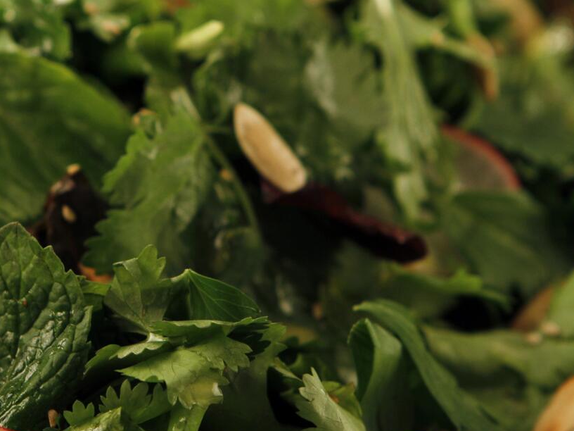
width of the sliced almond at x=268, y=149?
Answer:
Around 0.005 m
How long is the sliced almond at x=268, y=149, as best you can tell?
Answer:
Around 0.014 m
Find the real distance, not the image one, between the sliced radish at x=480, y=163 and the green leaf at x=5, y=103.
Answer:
Around 0.076 m
